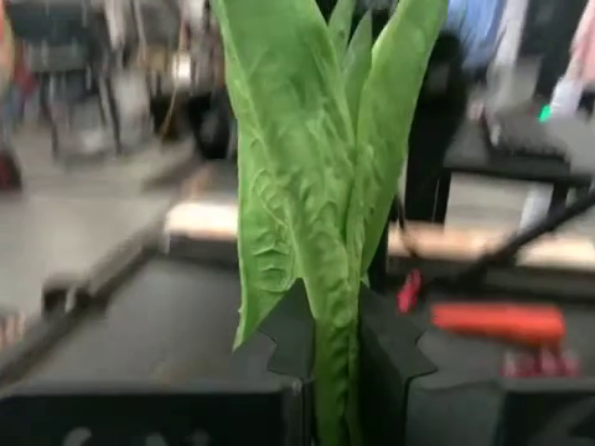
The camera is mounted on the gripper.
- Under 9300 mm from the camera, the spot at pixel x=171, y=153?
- yep
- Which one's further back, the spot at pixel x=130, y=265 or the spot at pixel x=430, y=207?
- the spot at pixel x=430, y=207
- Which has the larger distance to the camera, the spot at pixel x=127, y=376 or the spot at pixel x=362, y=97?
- the spot at pixel x=127, y=376
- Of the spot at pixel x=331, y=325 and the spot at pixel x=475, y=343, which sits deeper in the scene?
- the spot at pixel x=475, y=343
